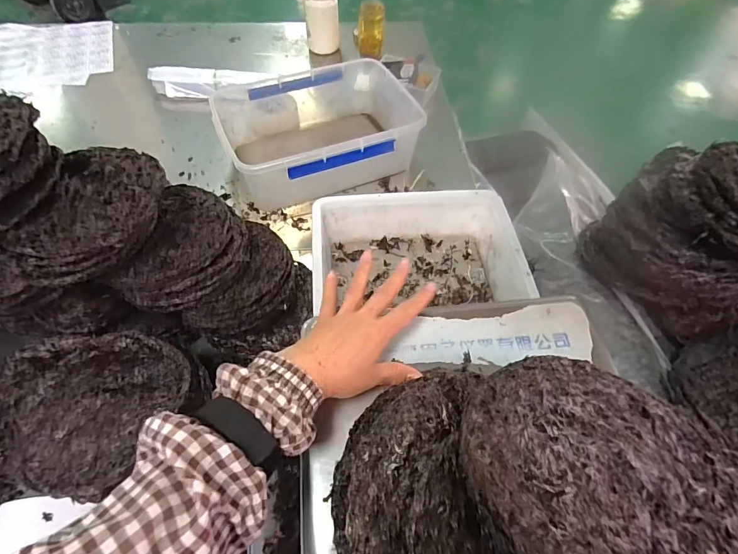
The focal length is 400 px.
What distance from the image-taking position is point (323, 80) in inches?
38.35

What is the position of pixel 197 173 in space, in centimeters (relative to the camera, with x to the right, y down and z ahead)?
(-40.2, -24.4, 94.2)

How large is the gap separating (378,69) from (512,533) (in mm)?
1022

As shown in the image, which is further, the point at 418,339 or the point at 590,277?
the point at 590,277

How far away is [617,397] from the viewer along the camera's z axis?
328 mm

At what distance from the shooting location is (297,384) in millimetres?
302

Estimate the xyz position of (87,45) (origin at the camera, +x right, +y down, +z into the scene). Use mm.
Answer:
(-849, -699, 1206)

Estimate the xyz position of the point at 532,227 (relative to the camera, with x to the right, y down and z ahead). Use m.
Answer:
(0.290, -0.088, 0.713)

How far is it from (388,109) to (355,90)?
15.0 cm

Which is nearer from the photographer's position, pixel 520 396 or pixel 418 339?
pixel 520 396

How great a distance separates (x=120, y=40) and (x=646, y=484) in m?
1.60

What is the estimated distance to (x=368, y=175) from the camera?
908 mm

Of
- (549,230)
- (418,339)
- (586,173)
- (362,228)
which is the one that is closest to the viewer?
(418,339)

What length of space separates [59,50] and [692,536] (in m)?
1.68

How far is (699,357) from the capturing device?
1.673 feet

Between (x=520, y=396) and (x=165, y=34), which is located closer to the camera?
(x=520, y=396)

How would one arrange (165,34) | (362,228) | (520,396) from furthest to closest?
(165,34) > (362,228) > (520,396)

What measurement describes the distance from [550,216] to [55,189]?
730 millimetres

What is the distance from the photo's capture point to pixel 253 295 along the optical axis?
602 millimetres

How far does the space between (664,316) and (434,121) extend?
755 millimetres

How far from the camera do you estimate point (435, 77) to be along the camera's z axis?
112.5cm

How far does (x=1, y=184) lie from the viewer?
458 mm

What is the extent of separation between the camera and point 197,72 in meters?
1.07
